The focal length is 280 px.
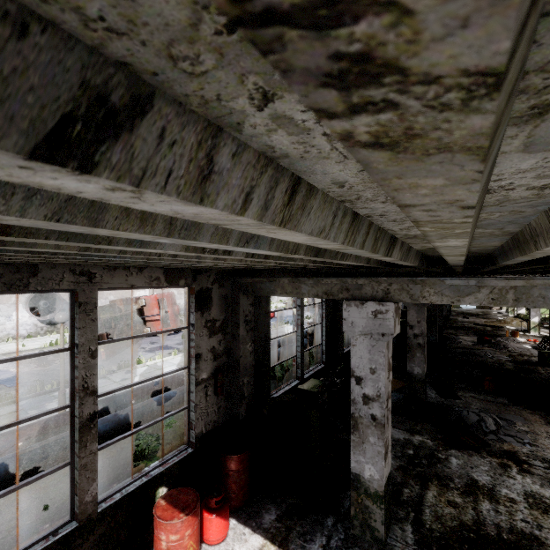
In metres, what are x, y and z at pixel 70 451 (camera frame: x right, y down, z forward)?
(-2.78, 2.40, 3.80)

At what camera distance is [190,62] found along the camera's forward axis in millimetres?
434

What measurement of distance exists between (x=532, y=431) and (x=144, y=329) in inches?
827

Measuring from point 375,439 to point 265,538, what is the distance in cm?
247

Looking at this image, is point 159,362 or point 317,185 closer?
point 317,185

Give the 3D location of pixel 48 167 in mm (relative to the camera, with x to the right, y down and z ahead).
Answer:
(-335, -160, 420)

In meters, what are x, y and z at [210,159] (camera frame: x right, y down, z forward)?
(-0.14, -0.25, 0.63)

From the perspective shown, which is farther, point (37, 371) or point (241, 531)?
point (37, 371)

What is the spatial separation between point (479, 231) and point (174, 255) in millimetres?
2372

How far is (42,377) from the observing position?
488 inches

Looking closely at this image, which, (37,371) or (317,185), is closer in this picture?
(317,185)

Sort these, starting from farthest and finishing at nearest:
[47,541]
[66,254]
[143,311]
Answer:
[143,311]
[47,541]
[66,254]

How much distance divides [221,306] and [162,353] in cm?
1215

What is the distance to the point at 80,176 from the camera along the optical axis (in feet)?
1.51

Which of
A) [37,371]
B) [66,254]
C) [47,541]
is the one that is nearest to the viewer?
[66,254]

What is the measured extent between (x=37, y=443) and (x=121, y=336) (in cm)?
1255

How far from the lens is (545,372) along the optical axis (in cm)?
1281

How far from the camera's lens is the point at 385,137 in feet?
1.09

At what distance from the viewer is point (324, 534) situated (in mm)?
4711

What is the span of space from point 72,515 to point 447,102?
5724 mm

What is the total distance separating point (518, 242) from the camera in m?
2.15

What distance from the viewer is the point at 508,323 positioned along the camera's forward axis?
82.9ft

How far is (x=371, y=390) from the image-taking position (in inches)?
181
